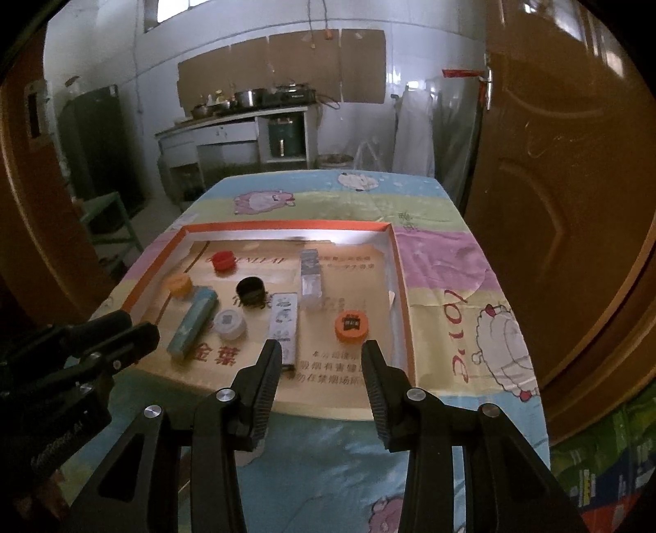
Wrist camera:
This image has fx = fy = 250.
**Tell me if pixel (x=218, y=483) is beyond 0.09 meters from the camera. (yes/no)**
no

**Tell me if pixel (x=352, y=403) is beyond 0.08 meters from the camera. (yes/no)**
yes

**Tell me if pixel (x=235, y=188) is beyond 0.3 meters from the camera. (yes/no)**
yes

**Tell me if pixel (x=406, y=211) is beyond 0.2 meters from the camera. (yes/no)**
yes

**Tell me if pixel (x=402, y=117) is beyond 0.5 meters from the camera. (yes/no)**
yes

